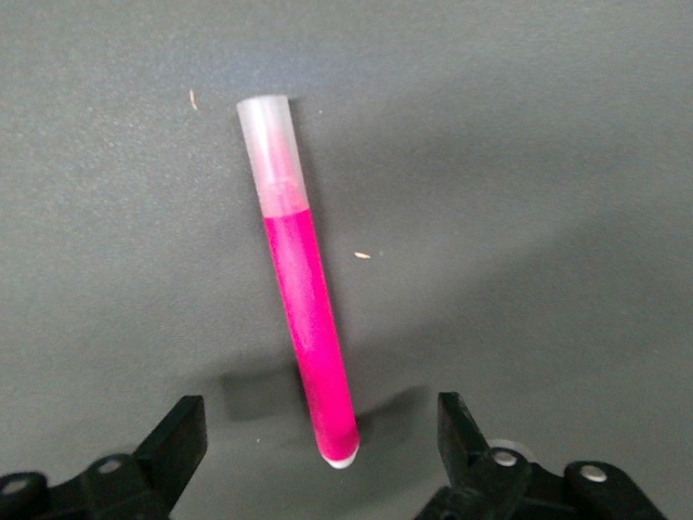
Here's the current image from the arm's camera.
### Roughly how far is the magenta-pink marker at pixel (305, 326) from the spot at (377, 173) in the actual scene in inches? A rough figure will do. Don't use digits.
two inches

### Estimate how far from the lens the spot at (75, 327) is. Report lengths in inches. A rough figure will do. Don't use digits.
six inches

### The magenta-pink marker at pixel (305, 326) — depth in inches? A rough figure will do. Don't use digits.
six inches

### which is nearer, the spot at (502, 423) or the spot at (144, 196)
the spot at (144, 196)

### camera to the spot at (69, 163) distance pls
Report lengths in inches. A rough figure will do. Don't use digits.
five inches

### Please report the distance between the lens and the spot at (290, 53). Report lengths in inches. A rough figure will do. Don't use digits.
five inches

